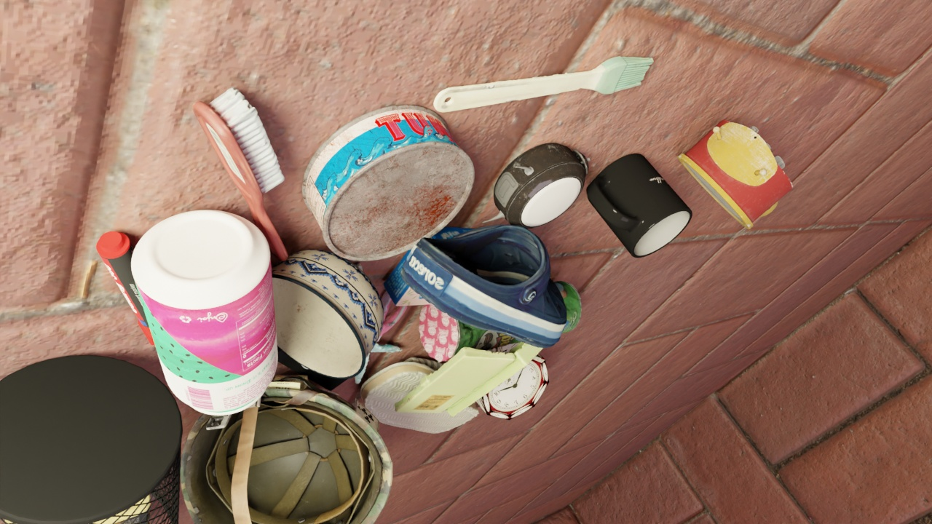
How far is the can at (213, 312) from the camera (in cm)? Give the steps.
Opposite edges: (204, 209), (204, 414)
Actual size parallel to the image plane ≈ 15.5 cm
Size in the image = 414 - 209 = 205 px
Focal length ≈ 670 px
Depth = focal length × actual size / size in the image = 670 × 15.5 / 205 = 50.7 cm
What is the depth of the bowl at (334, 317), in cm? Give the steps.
Opposite edges: (334, 254), (334, 383)
Actual size parallel to the image plane ≈ 11.0 cm
Size in the image = 383 - 254 = 129 px
Depth = focal length × actual size / size in the image = 670 × 11.0 / 129 = 57.1 cm
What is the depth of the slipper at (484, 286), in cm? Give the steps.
Opposite edges: (402, 266), (567, 320)
Actual size parallel to the image plane ≈ 16.1 cm
Size in the image = √((567 - 402)² + (320 - 266)²) = 174 px
Depth = focal length × actual size / size in the image = 670 × 16.1 / 174 = 62.0 cm
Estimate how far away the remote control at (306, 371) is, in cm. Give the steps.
Opposite edges: (277, 349), (347, 379)
Actual size parallel to the image plane ≈ 8.3 cm
Size in the image = √((347 - 277)² + (379 - 349)²) = 76 px
Depth = focal length × actual size / size in the image = 670 × 8.3 / 76 = 73.2 cm
